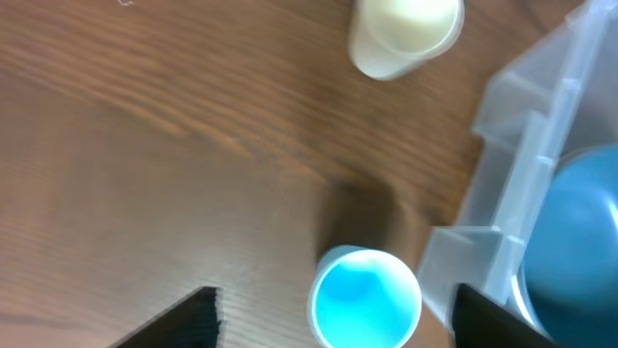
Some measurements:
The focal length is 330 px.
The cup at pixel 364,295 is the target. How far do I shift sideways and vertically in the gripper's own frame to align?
1.4 inches right and 6.1 inches down
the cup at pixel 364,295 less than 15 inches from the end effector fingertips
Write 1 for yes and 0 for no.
1
